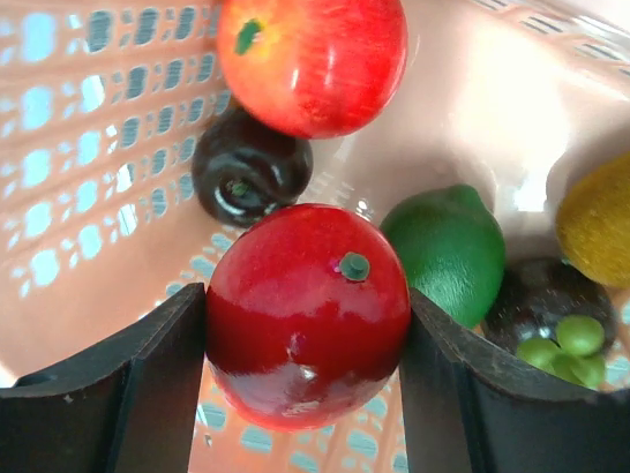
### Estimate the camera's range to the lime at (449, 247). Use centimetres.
20.4 centimetres

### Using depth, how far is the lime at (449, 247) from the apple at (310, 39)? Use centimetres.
10.6 centimetres

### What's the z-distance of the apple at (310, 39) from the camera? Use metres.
0.166 metres

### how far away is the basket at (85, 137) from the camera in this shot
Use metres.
0.179 metres

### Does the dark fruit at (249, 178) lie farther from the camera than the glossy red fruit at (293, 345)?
yes

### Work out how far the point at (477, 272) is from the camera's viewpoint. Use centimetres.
20.8 centimetres

